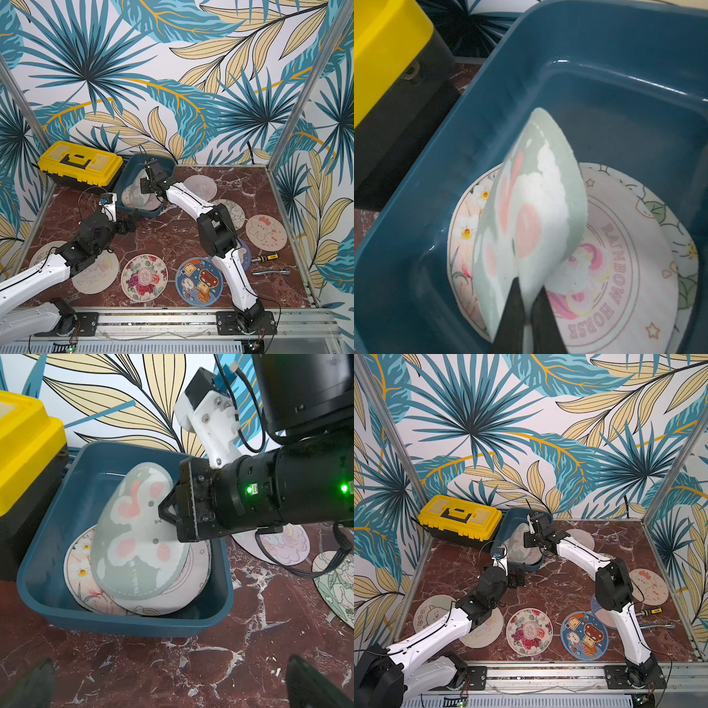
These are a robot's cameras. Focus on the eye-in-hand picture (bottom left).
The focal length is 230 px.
fingers to the grey-green bunny coaster at (x=140, y=541) forward along the approach axis: 20.1 centimetres
the grey-green bunny coaster at (x=140, y=541) side-to-side offset relative to the gripper: left by 3.8 centimetres
